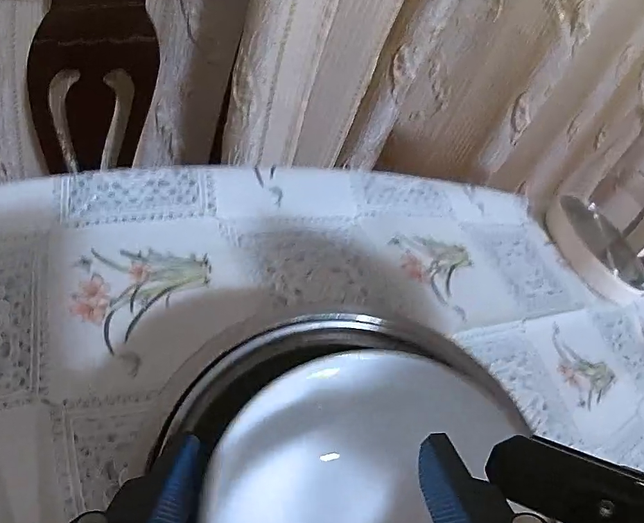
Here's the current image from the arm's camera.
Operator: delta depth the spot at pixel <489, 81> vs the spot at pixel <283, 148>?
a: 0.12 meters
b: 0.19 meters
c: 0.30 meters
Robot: a: 0.12 meters
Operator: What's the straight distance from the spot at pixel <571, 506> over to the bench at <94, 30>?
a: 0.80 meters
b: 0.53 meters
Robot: b: 0.53 meters
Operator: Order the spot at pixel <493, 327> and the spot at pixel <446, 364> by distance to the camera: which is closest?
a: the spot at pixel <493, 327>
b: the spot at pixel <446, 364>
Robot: b: the spot at pixel <446, 364>
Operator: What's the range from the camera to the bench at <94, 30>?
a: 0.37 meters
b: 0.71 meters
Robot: a: 0.37 meters
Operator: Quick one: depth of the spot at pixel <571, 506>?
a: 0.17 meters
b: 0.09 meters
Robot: b: 0.09 meters
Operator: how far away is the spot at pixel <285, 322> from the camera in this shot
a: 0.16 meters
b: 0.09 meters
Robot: a: 0.16 meters
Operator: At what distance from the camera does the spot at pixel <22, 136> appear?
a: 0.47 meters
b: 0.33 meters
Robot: a: 0.47 meters
